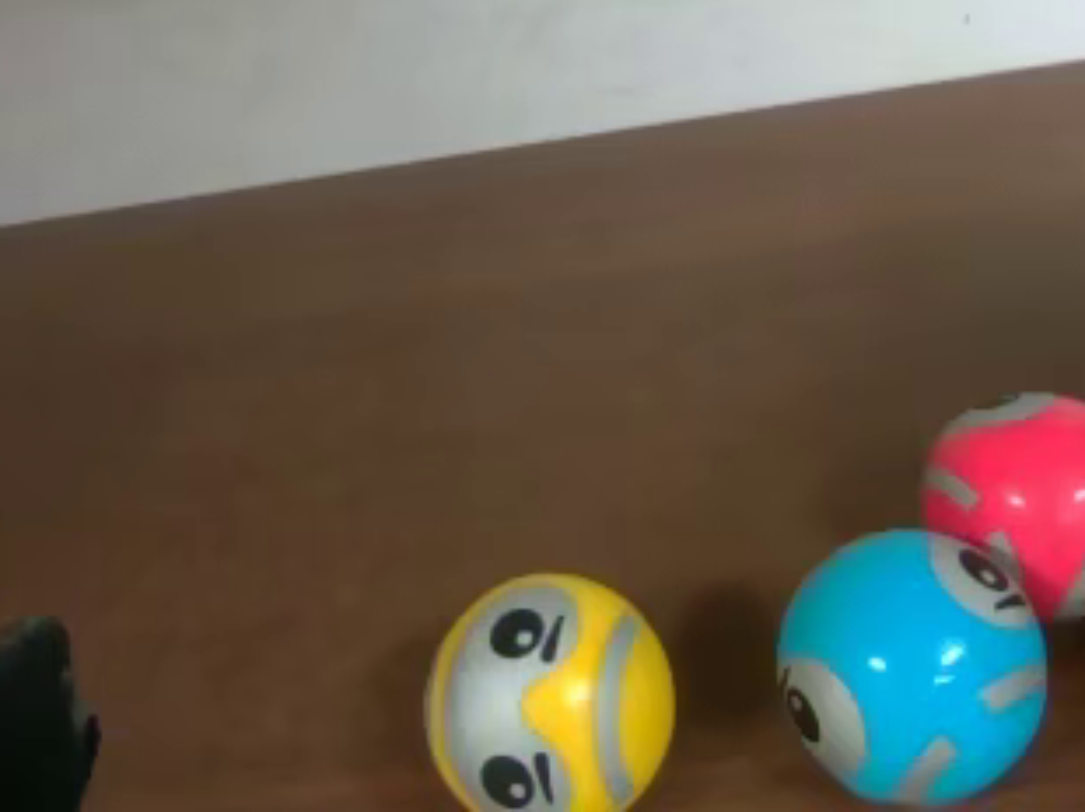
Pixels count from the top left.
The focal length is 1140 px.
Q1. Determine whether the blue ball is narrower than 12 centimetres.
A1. yes

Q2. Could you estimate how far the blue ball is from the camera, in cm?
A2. The scene depth at the blue ball is 23.3 centimetres.

